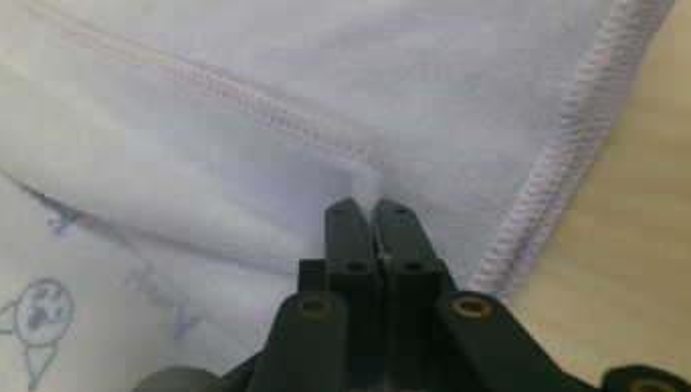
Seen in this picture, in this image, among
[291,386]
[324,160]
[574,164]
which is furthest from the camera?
[324,160]

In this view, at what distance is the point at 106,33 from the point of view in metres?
0.18

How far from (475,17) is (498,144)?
0.05m

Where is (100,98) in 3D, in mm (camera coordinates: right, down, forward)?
(-97, -39, 169)

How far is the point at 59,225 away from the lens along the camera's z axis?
15.2 centimetres

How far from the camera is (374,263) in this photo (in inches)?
3.31

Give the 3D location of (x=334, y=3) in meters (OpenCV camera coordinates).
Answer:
(-0.004, -0.072, 0.166)

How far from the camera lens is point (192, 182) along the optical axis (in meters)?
0.14

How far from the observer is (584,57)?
0.366ft

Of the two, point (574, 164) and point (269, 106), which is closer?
point (574, 164)

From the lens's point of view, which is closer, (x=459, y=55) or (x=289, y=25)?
(x=459, y=55)

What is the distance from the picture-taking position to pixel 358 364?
0.08 meters

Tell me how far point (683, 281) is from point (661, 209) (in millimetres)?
18

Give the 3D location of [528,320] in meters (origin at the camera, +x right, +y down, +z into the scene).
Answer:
(0.043, 0.030, 0.105)

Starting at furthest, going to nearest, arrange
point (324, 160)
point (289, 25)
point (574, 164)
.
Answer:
point (289, 25) → point (324, 160) → point (574, 164)

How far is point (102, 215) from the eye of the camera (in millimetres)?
144

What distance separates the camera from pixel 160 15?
18.2 centimetres

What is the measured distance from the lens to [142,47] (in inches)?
6.91

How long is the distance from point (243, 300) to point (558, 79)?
0.10 meters

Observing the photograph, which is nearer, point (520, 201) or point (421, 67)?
point (520, 201)

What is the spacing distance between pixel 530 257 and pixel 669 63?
0.08 meters

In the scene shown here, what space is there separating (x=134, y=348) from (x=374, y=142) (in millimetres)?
89

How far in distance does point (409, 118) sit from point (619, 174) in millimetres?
57
